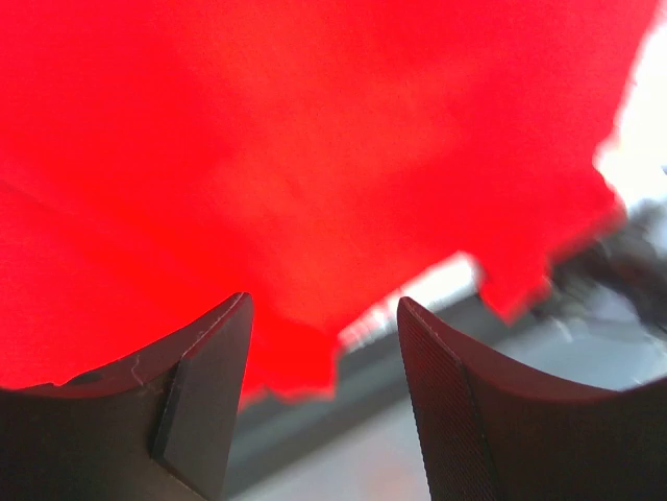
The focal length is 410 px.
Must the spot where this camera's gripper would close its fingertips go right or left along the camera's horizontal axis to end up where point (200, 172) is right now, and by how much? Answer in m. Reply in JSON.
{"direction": "left", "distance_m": 0.069}

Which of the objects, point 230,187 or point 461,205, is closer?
point 230,187

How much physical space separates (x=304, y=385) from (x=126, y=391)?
30.2 cm

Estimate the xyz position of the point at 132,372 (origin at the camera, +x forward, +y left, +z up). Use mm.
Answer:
(79, 37, -23)

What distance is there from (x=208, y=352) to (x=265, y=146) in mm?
166

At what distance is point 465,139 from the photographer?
306 millimetres

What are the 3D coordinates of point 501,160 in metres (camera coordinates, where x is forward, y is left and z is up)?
(0.334, -0.145, 0.077)

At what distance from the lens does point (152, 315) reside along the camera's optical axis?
0.255 m

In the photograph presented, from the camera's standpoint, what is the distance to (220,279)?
0.266 meters

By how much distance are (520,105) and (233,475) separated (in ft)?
1.283

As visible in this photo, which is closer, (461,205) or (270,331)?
(270,331)

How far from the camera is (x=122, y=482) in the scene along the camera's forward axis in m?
0.064

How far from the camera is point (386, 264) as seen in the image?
329 millimetres

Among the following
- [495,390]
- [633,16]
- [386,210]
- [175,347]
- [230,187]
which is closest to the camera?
[495,390]

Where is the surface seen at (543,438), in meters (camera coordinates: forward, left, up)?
(0.051, -0.028, -0.023)

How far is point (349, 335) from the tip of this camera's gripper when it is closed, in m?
0.204

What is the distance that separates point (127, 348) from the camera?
25.7 centimetres

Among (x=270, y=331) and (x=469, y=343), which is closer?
(x=469, y=343)

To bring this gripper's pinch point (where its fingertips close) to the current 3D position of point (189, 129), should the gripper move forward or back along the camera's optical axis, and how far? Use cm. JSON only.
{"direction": "forward", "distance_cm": 6.7}

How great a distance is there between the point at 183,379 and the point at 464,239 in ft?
1.037

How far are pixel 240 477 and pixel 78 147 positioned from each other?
305 mm

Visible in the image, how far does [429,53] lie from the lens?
261 mm

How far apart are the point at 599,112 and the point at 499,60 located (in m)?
0.146

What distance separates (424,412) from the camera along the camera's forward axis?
0.110m

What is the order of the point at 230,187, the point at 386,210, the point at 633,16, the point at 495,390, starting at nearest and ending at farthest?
the point at 495,390, the point at 230,187, the point at 386,210, the point at 633,16

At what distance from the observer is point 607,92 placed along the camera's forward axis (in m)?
0.357

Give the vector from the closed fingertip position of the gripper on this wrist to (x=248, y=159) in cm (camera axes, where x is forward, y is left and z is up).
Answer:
(8.9, 4.3, 7.3)
